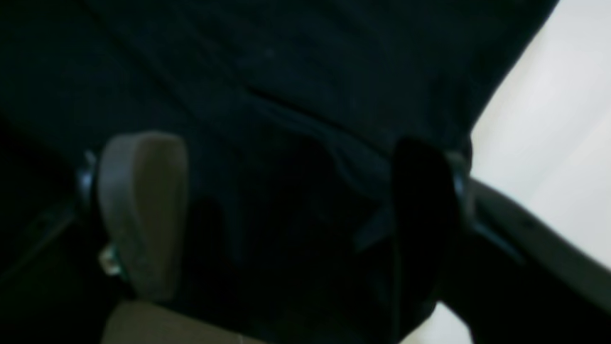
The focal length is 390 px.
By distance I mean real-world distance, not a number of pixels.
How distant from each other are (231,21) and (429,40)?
0.284 ft

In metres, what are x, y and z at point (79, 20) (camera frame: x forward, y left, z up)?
(0.142, 0.083, 0.055)

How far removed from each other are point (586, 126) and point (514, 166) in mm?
56

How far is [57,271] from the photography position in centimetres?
6.2

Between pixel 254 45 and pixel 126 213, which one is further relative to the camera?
pixel 254 45

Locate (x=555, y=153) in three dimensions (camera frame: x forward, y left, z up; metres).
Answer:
(0.234, -0.146, 0.011)

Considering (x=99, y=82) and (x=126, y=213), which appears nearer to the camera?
(x=126, y=213)

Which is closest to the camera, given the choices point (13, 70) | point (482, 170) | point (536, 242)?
point (536, 242)

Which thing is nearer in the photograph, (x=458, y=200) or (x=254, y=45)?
(x=458, y=200)

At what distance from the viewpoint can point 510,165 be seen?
225 millimetres

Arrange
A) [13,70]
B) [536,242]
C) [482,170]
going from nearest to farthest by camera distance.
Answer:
[536,242] < [13,70] < [482,170]

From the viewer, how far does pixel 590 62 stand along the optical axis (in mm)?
233

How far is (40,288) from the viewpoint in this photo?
5.9 centimetres

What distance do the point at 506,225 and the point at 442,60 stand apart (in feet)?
0.422

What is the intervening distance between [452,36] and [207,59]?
0.111 m

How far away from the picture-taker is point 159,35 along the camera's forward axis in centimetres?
14.7

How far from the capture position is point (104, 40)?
14.3cm

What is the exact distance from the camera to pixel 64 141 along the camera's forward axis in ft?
0.452

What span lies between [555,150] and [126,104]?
231mm

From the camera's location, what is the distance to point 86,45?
142 mm

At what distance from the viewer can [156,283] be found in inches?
3.04

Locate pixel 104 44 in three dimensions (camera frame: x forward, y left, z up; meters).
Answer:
(0.143, 0.075, 0.047)

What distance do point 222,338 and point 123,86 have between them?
3.178 feet
